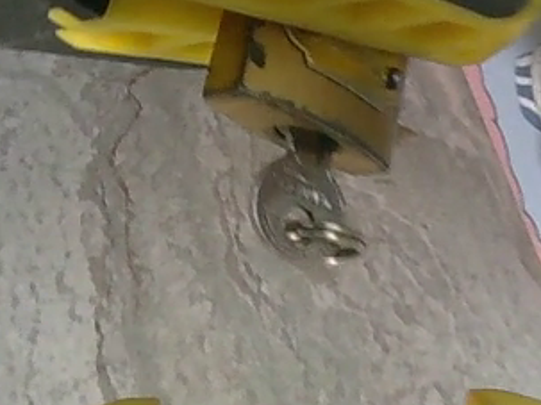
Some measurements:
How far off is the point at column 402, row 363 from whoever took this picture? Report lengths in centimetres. 13.5 centimetres
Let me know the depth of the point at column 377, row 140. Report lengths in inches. 3.8 inches
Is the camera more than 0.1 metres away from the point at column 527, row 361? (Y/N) Y
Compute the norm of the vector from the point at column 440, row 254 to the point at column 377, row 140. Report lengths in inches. 2.0 inches
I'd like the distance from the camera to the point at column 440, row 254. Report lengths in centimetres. 14.0 centimetres
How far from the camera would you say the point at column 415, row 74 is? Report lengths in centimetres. 15.0 centimetres
